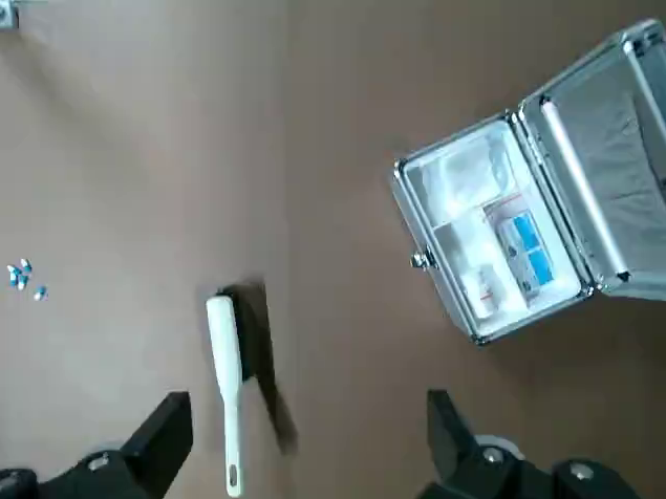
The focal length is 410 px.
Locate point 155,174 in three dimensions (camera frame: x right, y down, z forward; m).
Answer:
(-0.274, -0.116, 0.628)

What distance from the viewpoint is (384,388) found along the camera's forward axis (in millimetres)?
620

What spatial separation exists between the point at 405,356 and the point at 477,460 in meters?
0.540

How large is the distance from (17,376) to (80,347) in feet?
0.386

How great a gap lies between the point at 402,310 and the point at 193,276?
12.84 inches

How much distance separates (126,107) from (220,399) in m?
0.480

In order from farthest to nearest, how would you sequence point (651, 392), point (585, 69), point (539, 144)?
point (651, 392), point (539, 144), point (585, 69)

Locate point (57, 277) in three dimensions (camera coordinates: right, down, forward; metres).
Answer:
(-0.440, 0.045, 0.645)

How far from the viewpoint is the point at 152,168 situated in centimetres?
62.8

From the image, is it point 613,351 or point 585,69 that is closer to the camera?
point 585,69

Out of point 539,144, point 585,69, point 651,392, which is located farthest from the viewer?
point 651,392

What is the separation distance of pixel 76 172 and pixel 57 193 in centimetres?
4.6

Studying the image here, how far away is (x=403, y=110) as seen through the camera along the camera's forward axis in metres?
0.603

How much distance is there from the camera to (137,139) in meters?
0.628

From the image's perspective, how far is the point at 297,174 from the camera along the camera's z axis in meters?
0.615

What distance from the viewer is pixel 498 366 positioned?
608mm

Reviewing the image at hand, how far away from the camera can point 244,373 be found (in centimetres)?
63.2

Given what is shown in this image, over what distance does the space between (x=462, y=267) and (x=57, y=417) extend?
675 millimetres

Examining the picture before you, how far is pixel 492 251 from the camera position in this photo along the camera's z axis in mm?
509

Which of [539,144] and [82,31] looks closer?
[539,144]

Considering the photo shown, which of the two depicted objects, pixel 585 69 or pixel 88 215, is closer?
pixel 585 69

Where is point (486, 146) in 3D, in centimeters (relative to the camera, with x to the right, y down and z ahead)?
(18.6, -12.5, 49.1)

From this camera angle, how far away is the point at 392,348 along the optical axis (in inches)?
24.28
